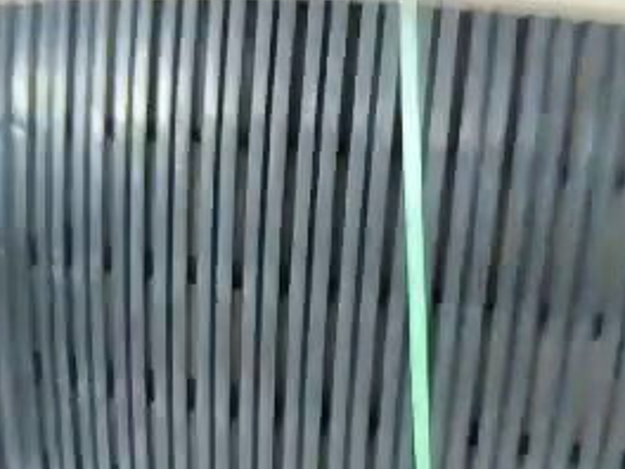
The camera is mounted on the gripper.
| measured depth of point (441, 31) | 22.9 centimeters |
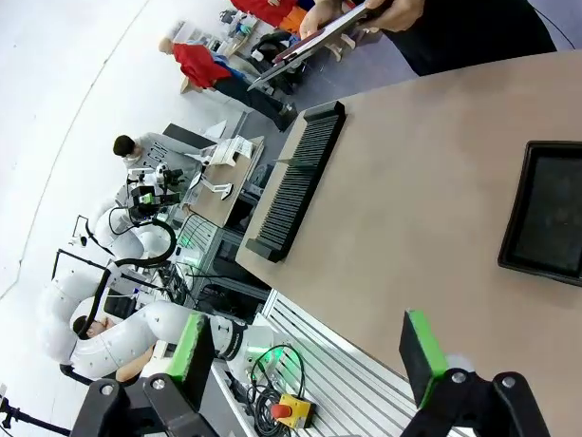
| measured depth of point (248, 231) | 114.8 centimeters |
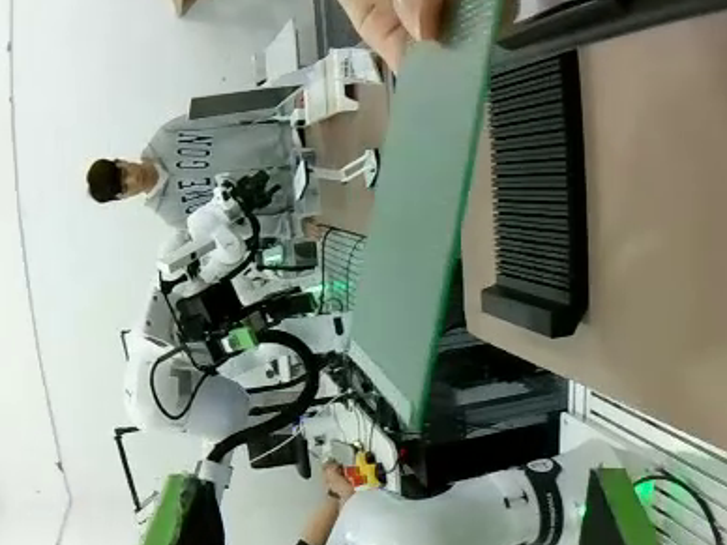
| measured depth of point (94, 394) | 502.0 centimeters |
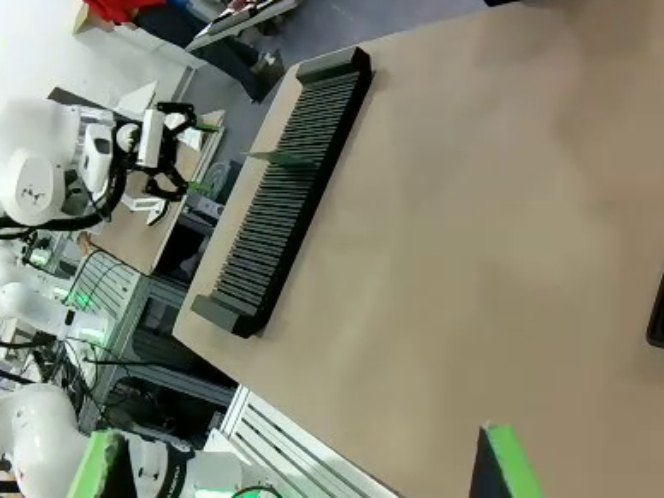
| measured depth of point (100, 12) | 324.6 centimeters |
